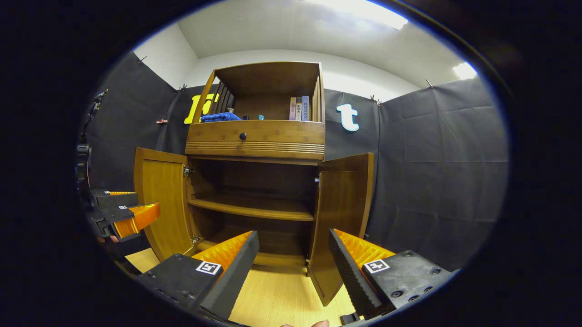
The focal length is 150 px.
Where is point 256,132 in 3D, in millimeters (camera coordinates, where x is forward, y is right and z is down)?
(496, -127, -140)

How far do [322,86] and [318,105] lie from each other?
10.1cm

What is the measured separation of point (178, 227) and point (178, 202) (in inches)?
4.83

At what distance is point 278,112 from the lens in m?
0.894

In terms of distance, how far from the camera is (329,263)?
1.020 feet

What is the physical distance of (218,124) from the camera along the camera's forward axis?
19.67 inches

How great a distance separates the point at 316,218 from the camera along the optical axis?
0.479 metres

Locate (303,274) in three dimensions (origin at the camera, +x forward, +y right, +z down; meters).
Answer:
(0.537, 0.055, 0.603)

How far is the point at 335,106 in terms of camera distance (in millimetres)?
1123

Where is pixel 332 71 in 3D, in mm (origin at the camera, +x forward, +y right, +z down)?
(1237, 439, -1198)

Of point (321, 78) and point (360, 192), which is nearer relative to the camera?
point (360, 192)

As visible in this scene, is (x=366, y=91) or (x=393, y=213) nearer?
(x=393, y=213)

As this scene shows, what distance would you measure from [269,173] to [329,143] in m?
0.535

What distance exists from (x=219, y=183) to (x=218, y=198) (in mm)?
191

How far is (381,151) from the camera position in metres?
1.101

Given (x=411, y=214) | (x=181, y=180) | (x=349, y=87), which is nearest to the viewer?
(x=181, y=180)

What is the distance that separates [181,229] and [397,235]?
1.338 meters

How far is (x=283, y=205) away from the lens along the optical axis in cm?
66.4

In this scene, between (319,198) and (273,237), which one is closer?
(319,198)

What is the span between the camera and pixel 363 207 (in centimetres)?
21.8

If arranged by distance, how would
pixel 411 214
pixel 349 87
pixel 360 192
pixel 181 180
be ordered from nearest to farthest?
pixel 360 192 → pixel 181 180 → pixel 411 214 → pixel 349 87

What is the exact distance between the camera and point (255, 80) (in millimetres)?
726

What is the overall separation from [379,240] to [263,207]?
1044 mm
